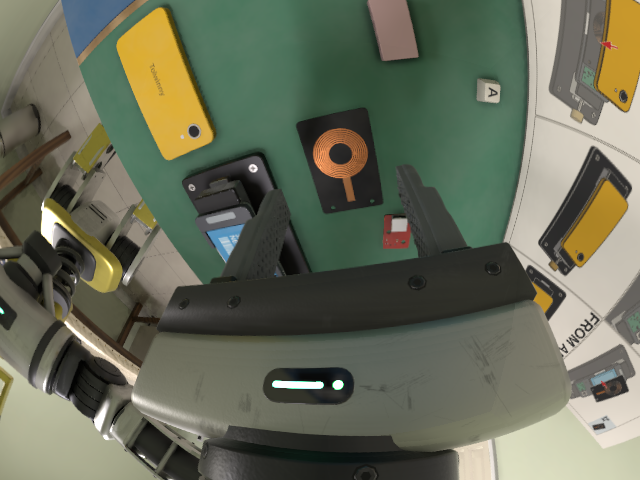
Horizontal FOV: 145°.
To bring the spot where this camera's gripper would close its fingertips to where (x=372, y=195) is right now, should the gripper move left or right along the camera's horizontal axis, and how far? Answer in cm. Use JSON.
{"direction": "right", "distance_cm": 3.1}

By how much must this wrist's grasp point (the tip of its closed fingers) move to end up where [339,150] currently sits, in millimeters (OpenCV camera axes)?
(2, -38, 32)

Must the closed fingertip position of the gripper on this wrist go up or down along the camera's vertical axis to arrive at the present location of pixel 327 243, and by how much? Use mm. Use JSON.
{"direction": "down", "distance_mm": 33}

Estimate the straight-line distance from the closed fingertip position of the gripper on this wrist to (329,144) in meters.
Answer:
0.05

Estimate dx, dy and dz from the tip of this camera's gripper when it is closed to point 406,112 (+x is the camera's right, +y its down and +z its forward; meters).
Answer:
(0.050, -0.062, 0.009)

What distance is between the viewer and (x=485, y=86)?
12.8 centimetres

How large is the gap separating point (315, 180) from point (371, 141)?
55 mm

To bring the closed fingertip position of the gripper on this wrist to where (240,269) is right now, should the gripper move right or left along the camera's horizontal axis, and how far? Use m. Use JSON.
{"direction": "left", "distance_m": 0.045}

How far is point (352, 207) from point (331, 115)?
81 millimetres

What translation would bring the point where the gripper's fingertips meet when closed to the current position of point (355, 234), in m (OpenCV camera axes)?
(0.021, 0.025, 0.086)

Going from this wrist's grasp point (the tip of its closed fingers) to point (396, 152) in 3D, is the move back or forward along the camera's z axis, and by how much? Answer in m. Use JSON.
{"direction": "forward", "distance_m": 0.030}

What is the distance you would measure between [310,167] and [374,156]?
50mm

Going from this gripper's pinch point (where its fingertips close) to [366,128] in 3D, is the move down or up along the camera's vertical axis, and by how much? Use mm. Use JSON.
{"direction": "up", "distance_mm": 51}

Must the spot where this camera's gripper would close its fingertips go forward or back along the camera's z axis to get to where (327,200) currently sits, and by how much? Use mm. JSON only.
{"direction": "forward", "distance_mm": 62}

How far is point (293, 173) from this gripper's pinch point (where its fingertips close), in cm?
6.4

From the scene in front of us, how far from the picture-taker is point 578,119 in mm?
95

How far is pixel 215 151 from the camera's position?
18.8cm

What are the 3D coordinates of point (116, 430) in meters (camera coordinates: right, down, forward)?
(-0.269, 0.252, 0.187)

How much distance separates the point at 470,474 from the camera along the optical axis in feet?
2.15

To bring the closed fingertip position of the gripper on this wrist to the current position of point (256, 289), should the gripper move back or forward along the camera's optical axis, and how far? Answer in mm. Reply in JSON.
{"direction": "back", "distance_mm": 79}
